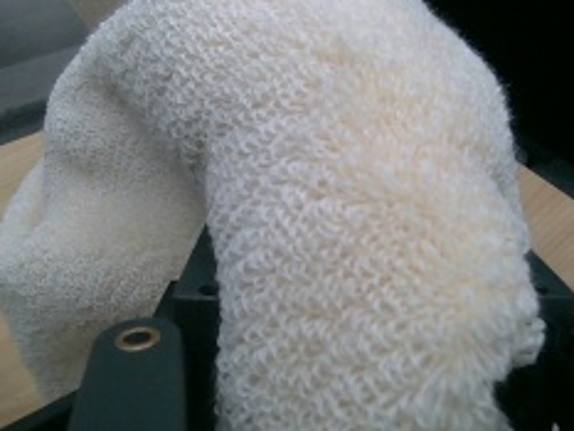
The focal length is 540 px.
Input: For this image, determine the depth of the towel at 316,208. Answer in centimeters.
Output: Approximately 7.8 centimeters.
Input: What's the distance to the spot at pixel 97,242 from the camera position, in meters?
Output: 0.127 meters or so.
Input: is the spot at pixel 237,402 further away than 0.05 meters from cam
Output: Yes
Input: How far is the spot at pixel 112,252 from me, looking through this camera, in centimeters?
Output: I'd estimate 12.5 centimeters.
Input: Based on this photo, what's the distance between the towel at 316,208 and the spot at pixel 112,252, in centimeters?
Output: approx 6.6 centimeters
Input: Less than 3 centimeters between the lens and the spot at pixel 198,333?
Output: No
